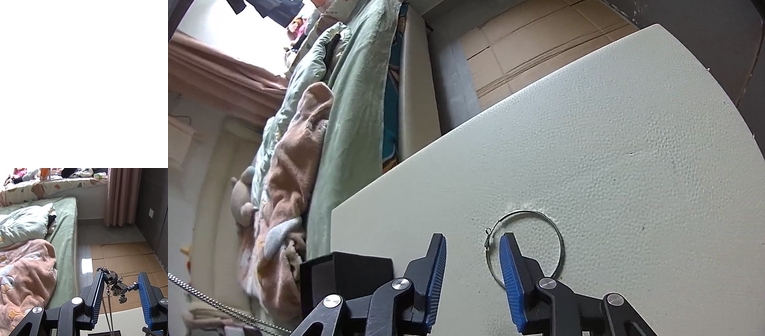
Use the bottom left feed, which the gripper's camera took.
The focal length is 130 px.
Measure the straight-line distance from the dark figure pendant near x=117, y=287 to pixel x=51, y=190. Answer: Looks like 167 centimetres.
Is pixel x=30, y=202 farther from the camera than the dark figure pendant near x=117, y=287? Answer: yes
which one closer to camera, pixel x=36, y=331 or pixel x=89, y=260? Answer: Pixel x=36, y=331 is closer.
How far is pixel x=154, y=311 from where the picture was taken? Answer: 7 centimetres, roughly.
